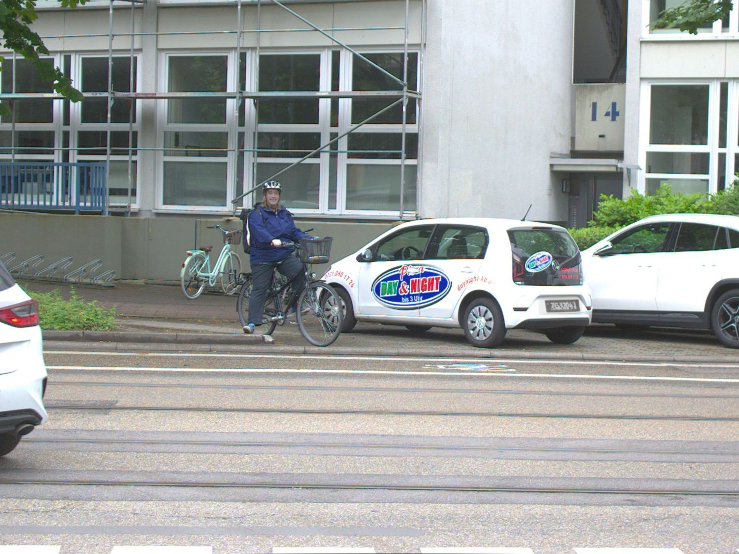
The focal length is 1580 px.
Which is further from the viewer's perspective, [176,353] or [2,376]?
[176,353]

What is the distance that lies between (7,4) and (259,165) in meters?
9.40

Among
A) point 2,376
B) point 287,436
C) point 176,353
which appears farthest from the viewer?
point 176,353

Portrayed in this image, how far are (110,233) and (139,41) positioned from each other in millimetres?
3823

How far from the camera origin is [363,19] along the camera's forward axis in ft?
89.1

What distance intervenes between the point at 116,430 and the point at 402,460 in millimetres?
2076

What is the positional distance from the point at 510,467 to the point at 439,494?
3.20ft

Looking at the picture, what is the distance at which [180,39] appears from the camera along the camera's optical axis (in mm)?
28630

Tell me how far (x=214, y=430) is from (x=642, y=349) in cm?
876

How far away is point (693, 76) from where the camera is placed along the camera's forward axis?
31933 millimetres

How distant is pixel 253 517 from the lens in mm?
7940

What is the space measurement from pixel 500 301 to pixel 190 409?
6.91 meters

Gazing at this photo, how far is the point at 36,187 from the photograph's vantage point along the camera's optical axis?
92.1ft

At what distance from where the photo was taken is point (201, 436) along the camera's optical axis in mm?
10387

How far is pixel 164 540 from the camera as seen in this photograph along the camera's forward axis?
24.4ft

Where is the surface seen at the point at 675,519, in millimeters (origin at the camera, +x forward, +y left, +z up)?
(8166, -1576, -1243)

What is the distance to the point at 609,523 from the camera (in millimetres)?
8022

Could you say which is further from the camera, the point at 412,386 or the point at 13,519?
the point at 412,386

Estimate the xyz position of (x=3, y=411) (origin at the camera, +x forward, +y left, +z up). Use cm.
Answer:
(805, 186, -68)

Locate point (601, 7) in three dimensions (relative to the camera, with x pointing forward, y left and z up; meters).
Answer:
(35.77, -5.24, 6.05)

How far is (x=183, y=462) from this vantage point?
9460mm

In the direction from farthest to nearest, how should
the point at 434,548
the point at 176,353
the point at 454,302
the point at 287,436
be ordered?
the point at 454,302 > the point at 176,353 > the point at 287,436 > the point at 434,548

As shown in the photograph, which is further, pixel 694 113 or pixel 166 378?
pixel 694 113
